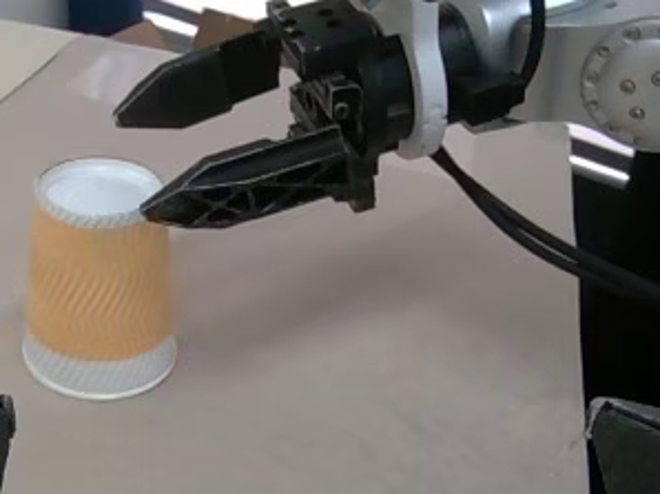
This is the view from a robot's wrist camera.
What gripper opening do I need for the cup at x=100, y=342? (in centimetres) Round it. approximately 6 centimetres
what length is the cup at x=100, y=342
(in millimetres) approximately 100 millimetres
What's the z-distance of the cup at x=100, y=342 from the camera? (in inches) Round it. approximately 15 inches
